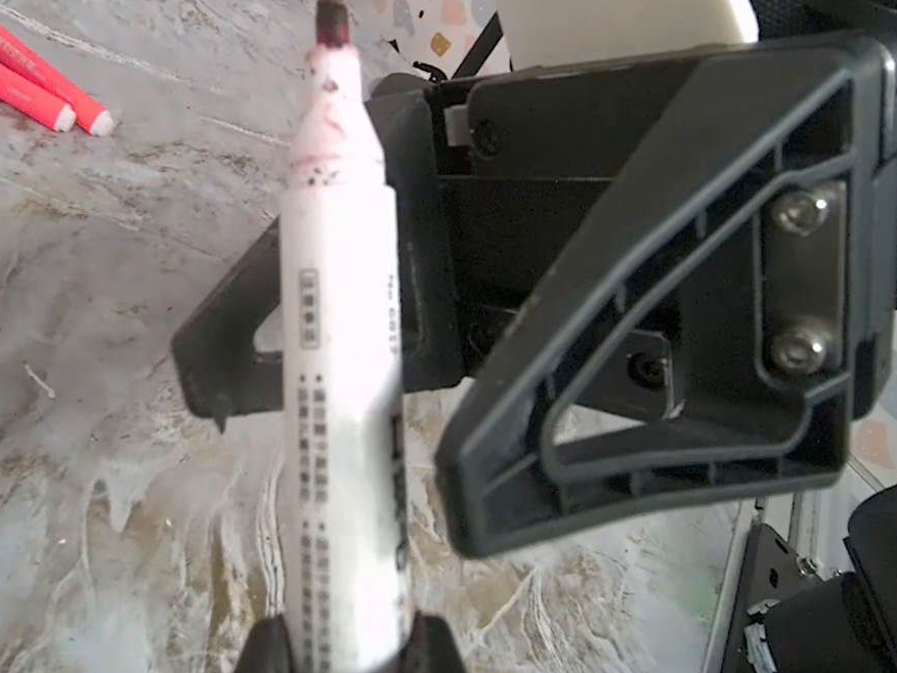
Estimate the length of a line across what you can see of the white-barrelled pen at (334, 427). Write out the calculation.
Physical size ≈ 1.4 cm
Opposite edges: (288, 429), (400, 425)
Apparent size = √((400 − 288)² + (429 − 425)²) = 112 px
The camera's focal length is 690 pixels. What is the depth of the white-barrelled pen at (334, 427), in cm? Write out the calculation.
Depth = focal length × physical size ÷ apparent size = 690 × 1.4 ÷ 112 = 8.6 cm
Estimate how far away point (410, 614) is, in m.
0.090
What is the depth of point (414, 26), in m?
0.757
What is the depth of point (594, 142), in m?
0.132
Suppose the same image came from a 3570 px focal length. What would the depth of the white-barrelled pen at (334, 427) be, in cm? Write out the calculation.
Depth = focal length × physical size ÷ apparent size = 3570 × 1.4 ÷ 112 = 44.6 cm
